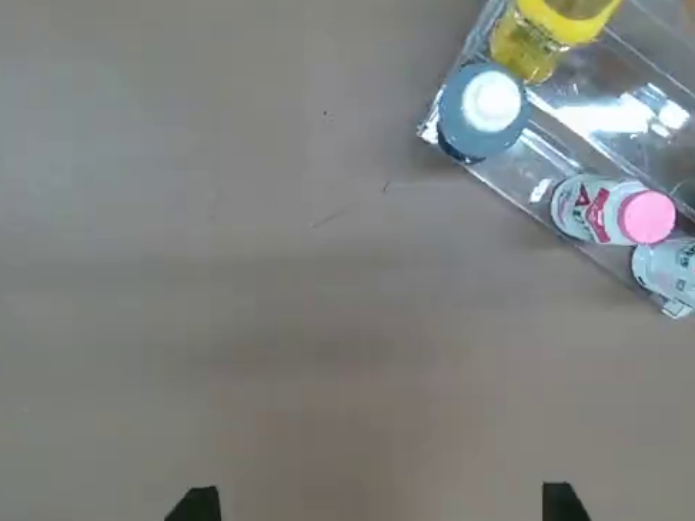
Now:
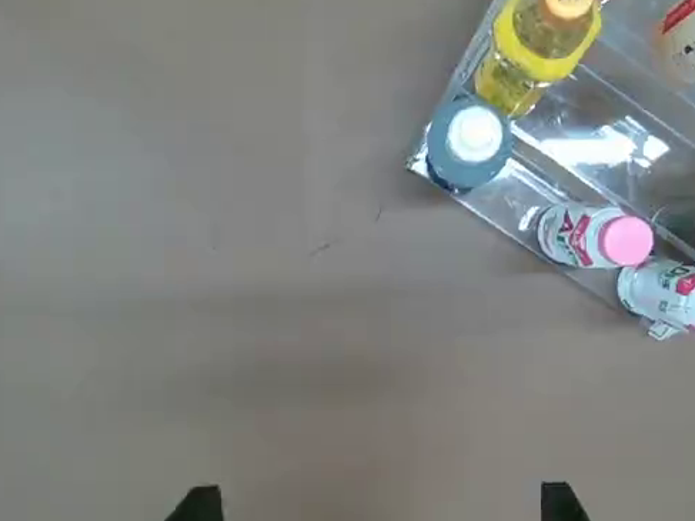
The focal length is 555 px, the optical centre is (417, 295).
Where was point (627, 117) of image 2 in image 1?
[649, 85]
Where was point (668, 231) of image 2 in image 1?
[687, 206]
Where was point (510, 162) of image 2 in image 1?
[525, 131]
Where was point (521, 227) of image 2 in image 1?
[533, 199]
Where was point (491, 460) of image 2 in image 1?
[498, 436]
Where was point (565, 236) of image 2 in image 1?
[582, 210]
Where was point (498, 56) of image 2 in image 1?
[518, 16]
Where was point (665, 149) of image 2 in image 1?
[688, 119]
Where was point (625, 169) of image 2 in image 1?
[642, 138]
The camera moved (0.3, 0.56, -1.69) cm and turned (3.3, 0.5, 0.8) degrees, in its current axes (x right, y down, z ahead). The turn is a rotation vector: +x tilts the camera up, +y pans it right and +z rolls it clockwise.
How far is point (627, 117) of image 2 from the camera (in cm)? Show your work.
Same point in image 1: (649, 85)
Lens distortion: small
Corrected for the turn = (649, 85) rotated by (-3.3, -0.5, -0.8) degrees = (636, 118)
Parallax in x = 636 - 627 = 9 px, too small to triangulate
Estimated depth ≈ 55.1 cm
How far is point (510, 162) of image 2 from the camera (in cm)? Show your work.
Same point in image 1: (525, 131)
Lens distortion: small
Corrected for the turn = (525, 131) rotated by (-3.3, -0.5, -0.8) degrees = (516, 164)
Parallax in x = 516 - 510 = 6 px, too small to triangulate
Estimated depth ≈ 60.8 cm
